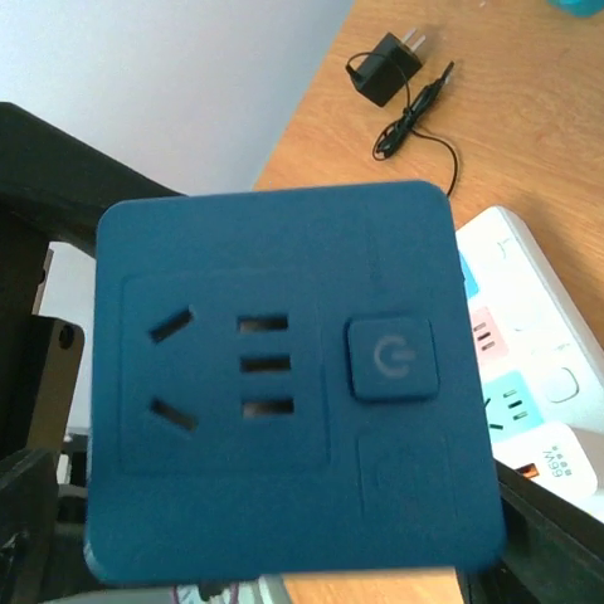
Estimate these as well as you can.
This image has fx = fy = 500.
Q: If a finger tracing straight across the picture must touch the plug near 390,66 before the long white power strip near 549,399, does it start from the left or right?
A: left
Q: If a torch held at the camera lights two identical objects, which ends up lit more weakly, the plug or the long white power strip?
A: the plug
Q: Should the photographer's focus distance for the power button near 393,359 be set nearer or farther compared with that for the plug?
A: nearer
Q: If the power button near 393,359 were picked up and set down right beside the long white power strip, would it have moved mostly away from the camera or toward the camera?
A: away from the camera
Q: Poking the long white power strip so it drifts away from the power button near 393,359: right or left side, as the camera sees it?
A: left
